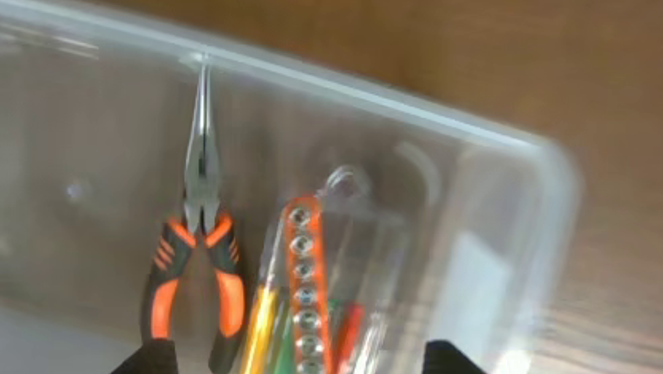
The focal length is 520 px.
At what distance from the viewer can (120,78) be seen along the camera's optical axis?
0.926 ft

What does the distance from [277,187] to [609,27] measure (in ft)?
0.645

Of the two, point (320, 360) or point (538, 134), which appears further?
point (538, 134)

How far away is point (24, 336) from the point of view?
0.307 metres

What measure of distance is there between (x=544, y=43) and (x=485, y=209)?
94 millimetres

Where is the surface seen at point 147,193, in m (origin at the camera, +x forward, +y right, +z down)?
(0.293, -0.107, 0.004)

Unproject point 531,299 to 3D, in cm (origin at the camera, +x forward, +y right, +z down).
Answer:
(30.3, 11.4, 6.4)

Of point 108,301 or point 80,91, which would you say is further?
point 108,301

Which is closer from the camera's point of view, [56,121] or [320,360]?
[320,360]

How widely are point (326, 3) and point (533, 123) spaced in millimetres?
129

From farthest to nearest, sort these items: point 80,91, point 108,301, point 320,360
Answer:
point 108,301 > point 80,91 > point 320,360

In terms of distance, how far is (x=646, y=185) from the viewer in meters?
0.292

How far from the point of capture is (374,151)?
0.289 metres

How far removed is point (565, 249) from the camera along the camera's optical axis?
0.298 metres

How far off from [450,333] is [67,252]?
231 mm

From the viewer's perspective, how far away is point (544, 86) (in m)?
0.284

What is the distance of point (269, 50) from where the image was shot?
0.280 meters

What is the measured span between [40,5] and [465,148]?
25.0 centimetres

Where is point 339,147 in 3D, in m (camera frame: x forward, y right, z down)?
(0.289, 0.004, -0.022)

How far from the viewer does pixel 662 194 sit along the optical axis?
0.293 meters

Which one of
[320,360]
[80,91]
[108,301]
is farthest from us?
[108,301]

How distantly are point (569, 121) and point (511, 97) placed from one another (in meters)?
0.035

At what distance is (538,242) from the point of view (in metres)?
0.298
